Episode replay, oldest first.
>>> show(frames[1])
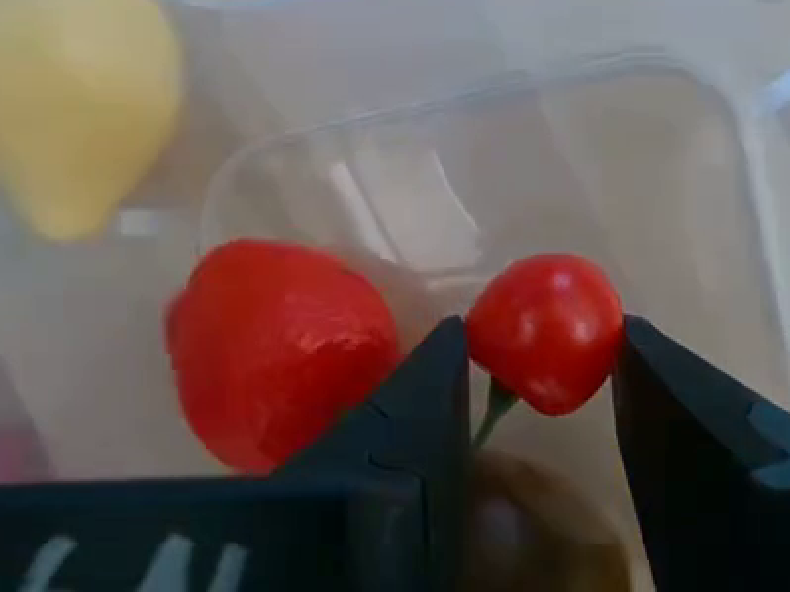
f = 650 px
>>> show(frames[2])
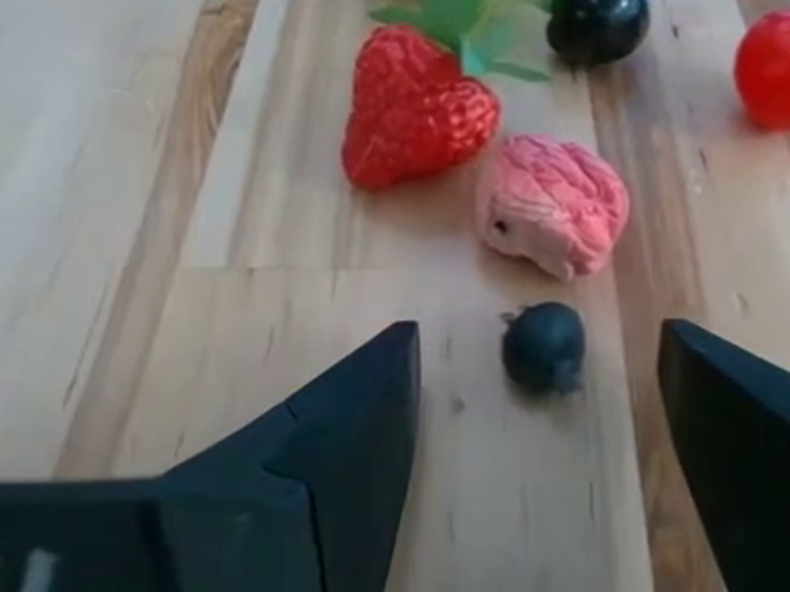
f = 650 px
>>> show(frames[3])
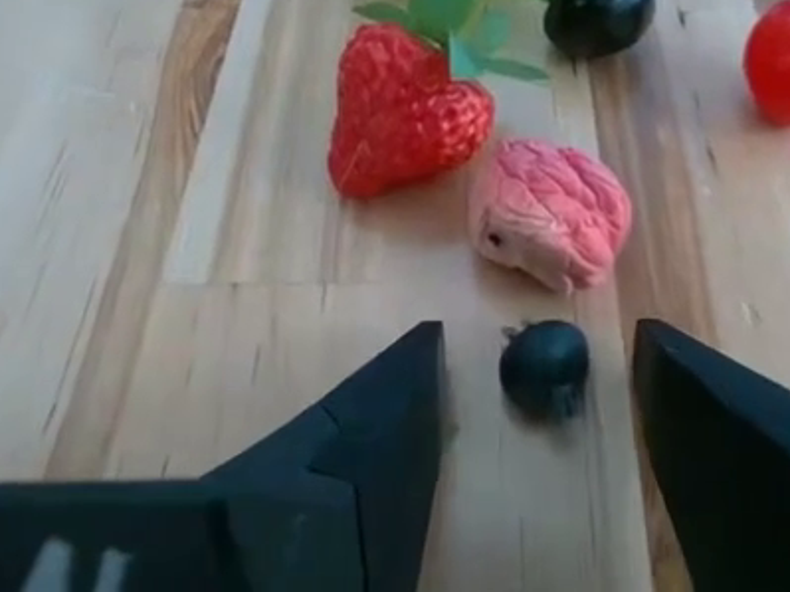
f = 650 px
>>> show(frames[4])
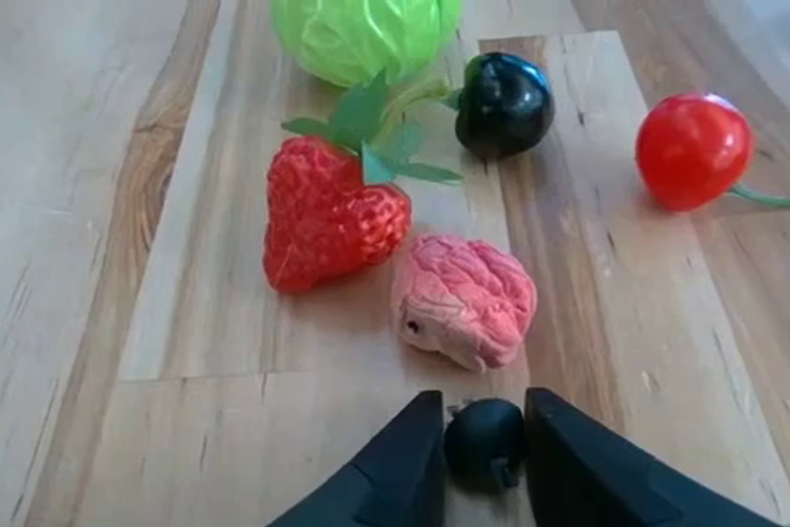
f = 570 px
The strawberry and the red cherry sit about 8.0 cm from each other.
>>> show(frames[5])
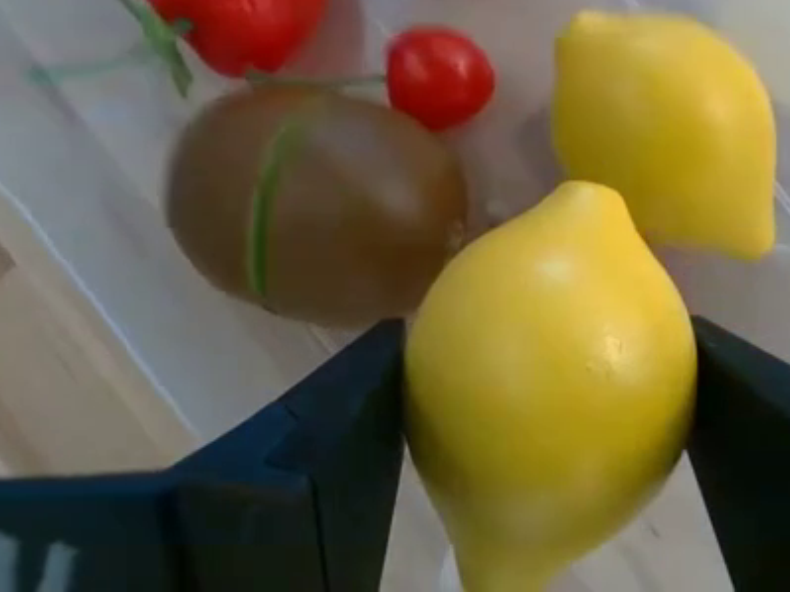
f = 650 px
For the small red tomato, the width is 2.5 cm.
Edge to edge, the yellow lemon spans 4.5 cm.
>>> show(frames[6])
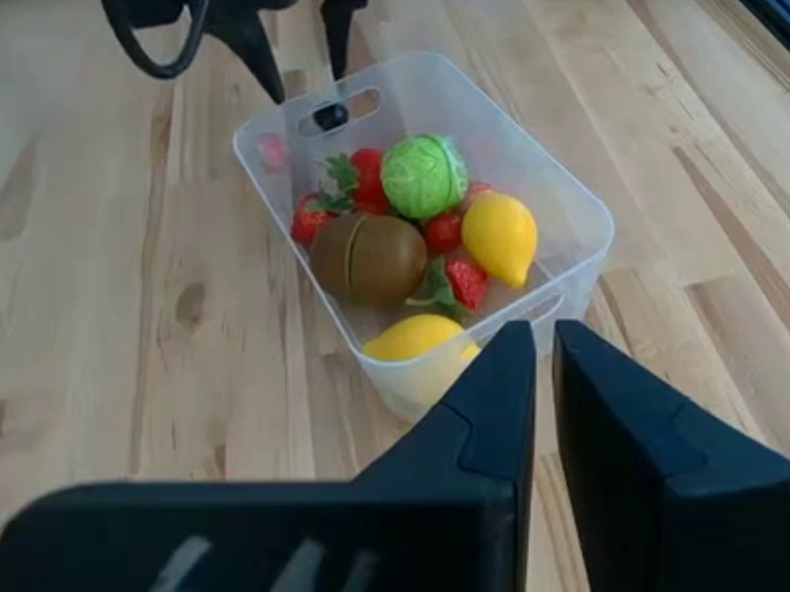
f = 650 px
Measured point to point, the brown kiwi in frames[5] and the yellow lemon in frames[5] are 7.0 cm apart.
